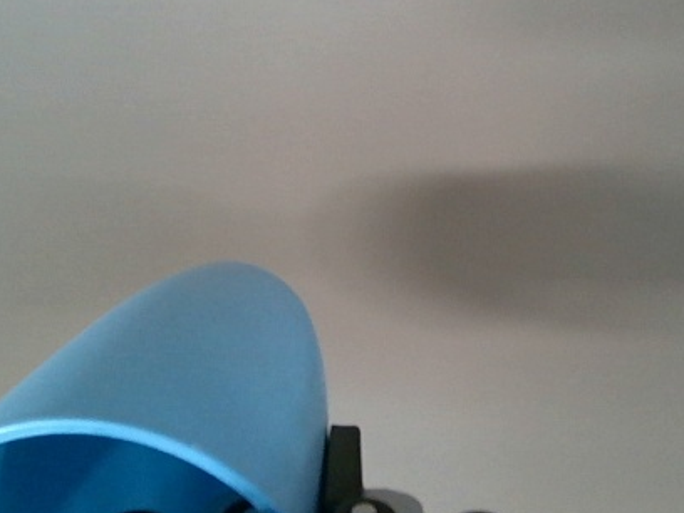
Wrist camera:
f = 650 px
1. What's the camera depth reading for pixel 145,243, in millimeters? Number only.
339
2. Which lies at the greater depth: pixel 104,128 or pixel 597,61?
pixel 104,128
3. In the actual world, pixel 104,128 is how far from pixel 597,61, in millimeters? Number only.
222
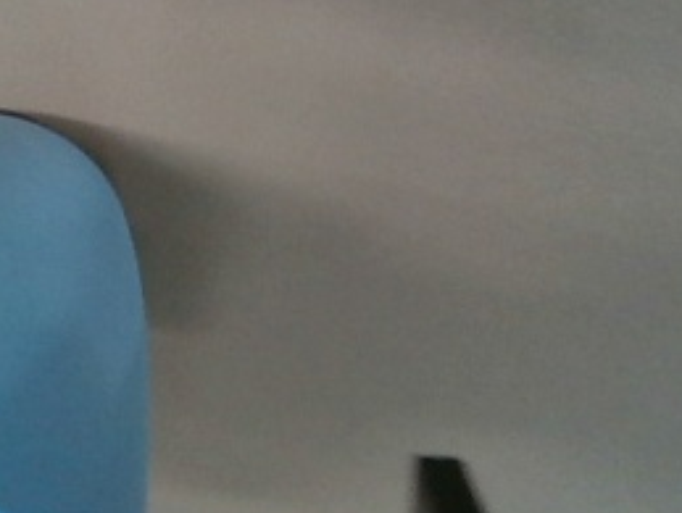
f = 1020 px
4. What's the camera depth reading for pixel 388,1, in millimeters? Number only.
184
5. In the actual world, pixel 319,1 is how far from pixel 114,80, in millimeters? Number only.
41
